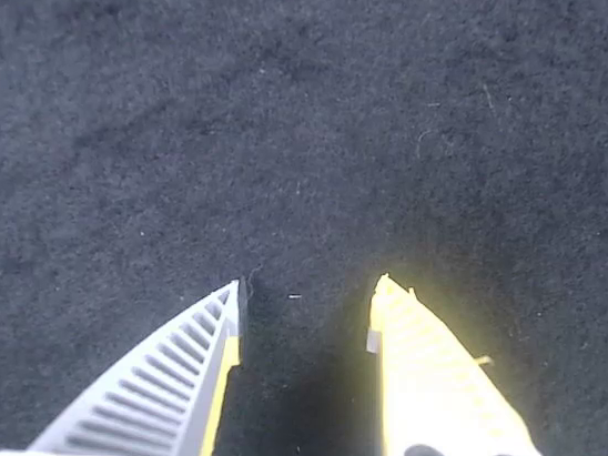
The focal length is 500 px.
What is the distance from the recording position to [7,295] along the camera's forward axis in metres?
0.114

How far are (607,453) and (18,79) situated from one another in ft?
0.598

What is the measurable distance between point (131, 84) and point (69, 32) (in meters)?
0.016

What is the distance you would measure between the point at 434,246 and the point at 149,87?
0.079 meters

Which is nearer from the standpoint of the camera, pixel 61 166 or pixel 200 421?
pixel 200 421

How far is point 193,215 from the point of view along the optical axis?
11.8 cm

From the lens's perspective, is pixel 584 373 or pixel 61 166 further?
pixel 584 373

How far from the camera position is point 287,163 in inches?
4.73

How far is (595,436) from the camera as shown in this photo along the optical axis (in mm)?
146

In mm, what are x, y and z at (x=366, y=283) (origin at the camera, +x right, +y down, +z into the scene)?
(16, 14, 128)

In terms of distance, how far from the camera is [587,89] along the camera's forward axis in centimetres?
13.0

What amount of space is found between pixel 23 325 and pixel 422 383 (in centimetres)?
8.9

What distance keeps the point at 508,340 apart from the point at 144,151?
0.345 ft

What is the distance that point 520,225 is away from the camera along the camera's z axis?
0.436 ft

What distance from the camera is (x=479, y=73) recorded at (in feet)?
0.409

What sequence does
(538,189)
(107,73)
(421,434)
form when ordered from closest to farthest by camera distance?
1. (421,434)
2. (107,73)
3. (538,189)

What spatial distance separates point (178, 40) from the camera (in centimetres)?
11.2

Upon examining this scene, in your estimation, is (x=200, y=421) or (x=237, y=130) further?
(x=237, y=130)

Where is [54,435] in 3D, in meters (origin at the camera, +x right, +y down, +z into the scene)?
(-0.038, 0.031, 0.076)

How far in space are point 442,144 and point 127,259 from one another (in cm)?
8.1

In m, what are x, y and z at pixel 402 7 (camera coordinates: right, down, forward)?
(0.023, -0.052, 0.119)

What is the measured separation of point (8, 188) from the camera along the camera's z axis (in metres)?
0.111

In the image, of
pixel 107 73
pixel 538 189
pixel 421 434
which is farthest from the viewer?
pixel 538 189
